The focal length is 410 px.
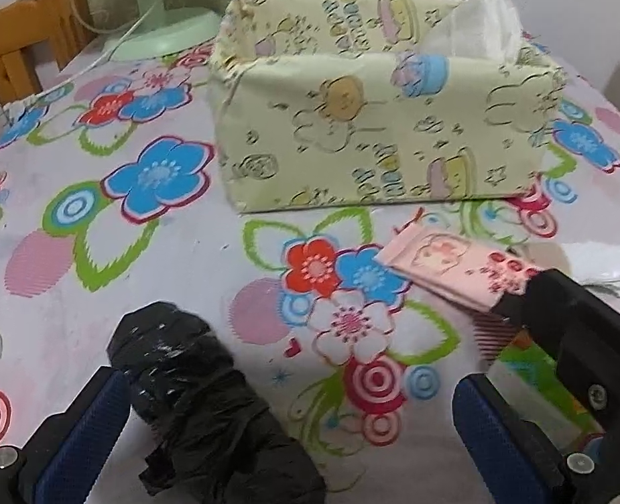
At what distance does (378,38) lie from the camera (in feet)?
0.990

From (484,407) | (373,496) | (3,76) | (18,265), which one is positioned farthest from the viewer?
(3,76)

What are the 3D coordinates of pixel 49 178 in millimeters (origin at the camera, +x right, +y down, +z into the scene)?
(-211, -61, 284)

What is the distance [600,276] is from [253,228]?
0.211 metres

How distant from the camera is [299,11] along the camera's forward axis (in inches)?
11.04

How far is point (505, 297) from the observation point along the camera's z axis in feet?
0.587

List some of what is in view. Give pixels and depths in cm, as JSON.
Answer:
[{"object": "black plastic-bag roll", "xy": [218, 431], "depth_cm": 13.9}]

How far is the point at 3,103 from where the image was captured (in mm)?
588

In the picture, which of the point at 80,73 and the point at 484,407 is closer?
the point at 484,407

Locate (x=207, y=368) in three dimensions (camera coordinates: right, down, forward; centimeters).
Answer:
(-4.0, 4.6, 15.5)

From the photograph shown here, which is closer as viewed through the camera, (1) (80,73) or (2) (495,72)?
(2) (495,72)

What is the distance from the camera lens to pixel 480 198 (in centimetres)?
25.1

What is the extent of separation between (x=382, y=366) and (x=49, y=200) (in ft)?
0.858

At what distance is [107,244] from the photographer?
0.772ft

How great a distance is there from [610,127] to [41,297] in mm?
528

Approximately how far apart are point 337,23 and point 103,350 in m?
0.284

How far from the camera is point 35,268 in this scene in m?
0.222

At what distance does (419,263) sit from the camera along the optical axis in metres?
0.209
